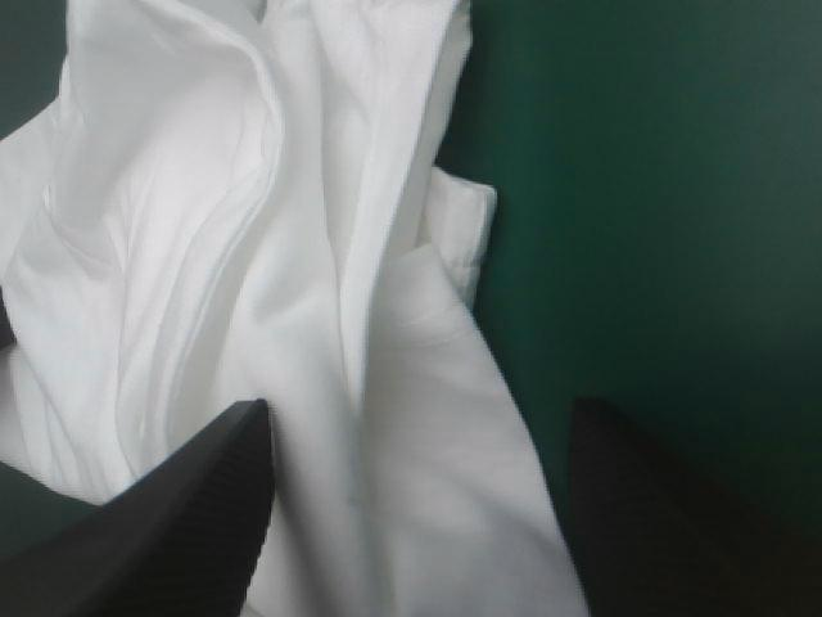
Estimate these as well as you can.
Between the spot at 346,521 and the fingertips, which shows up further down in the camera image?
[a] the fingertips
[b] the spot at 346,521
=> b
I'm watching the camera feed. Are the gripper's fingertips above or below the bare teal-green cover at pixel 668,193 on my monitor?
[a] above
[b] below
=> b
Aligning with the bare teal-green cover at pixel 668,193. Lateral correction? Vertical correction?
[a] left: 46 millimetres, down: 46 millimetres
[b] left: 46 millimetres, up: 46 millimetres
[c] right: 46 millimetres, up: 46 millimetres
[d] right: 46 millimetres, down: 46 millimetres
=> c
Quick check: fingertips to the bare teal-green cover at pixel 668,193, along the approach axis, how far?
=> 13 millimetres
